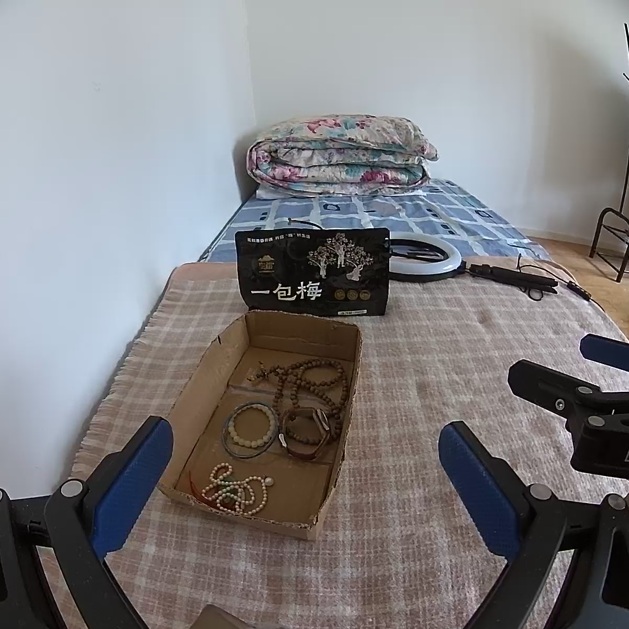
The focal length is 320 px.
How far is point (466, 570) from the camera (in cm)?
20.4
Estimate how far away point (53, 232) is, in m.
0.306
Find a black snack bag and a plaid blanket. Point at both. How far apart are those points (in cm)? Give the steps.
Black snack bag: at (320, 272), depth: about 49.1 cm
Plaid blanket: at (398, 569), depth: about 21.9 cm
Offset in the image plane: about 30.7 cm
Depth offset = 49.1 - 21.9 = 27.2 cm
Straight-line distance = sqrt(offset in the image plane^2 + depth offset^2) = sqrt(30.7^2 + 27.2^2) = 41.0 cm
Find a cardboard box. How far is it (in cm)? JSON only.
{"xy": [268, 338], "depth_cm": 45.0}
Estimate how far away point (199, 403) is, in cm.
34.8
